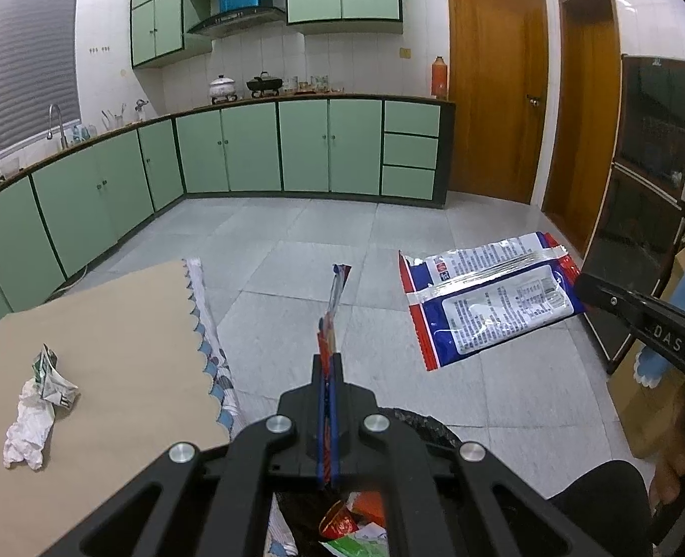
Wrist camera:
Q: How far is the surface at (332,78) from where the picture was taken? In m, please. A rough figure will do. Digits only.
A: 2.16
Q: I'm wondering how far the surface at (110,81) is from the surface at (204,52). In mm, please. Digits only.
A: 905
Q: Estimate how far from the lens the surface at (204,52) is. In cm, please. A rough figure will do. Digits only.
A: 207
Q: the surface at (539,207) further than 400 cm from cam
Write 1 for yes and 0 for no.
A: 0
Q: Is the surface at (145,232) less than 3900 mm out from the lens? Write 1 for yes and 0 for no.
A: 1
